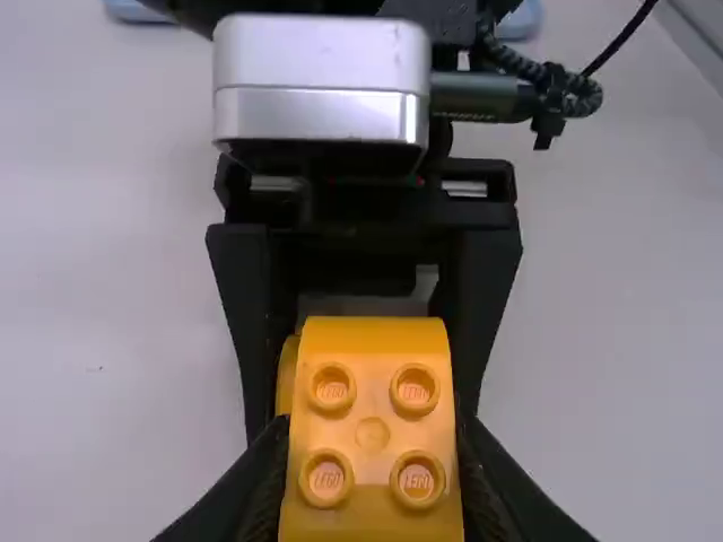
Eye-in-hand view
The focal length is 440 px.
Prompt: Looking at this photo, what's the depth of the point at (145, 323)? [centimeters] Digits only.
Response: 18.9

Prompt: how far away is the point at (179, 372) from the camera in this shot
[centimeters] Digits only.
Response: 17.5

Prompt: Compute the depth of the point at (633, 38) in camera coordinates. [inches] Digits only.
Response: 15.2

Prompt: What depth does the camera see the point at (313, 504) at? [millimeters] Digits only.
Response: 78

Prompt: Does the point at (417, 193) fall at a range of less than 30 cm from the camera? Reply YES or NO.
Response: YES

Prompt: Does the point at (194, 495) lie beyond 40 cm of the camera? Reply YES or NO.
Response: NO

